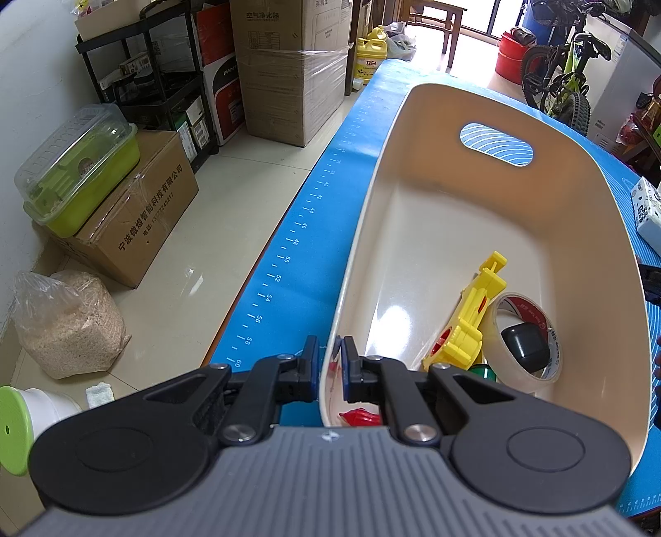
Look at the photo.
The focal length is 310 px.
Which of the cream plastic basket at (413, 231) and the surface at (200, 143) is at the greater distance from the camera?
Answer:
The surface at (200, 143).
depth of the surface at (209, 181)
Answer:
89.8 cm.
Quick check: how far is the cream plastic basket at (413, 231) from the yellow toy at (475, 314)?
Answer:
11.2 cm.
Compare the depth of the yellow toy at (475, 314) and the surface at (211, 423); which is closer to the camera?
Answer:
The surface at (211, 423).
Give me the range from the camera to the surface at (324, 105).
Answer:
97.6 cm.
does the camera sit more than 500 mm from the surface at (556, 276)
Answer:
No.
